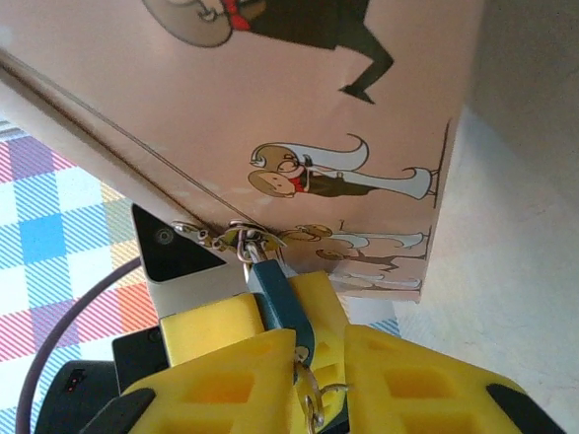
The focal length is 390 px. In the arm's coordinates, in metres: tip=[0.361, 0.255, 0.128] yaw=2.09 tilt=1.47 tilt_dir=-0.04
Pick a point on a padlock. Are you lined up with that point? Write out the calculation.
Padlock: at (277, 291)
Going straight down, the gripper lands at: (317, 344)
Error right in the image ≈ -0.014 m
Error up in the image ≈ -0.008 m (as if seen from straight overhead; perspective puts the point's pixel above the landing spot)
Image right, in the arm's axes = (cos(yaw), sin(yaw)) = (cos(2.09), sin(2.09)) = (-0.496, 0.868)
Image up, in the arm's axes = (-sin(yaw), cos(yaw)) = (-0.868, -0.496)
Move = error right * image right + error up * image up = -0.014 * (-0.496, 0.868) + (-0.008) * (-0.868, -0.496) = (0.014, -0.008) m
New position = tip + move = (0.361, 0.255) + (0.014, -0.008) = (0.375, 0.247) m
Distance to move = sqrt(0.014^2 + (-0.008)^2) = 0.016 m
Lined up (within 0.02 m)? 0.016 < 0.02, so yes
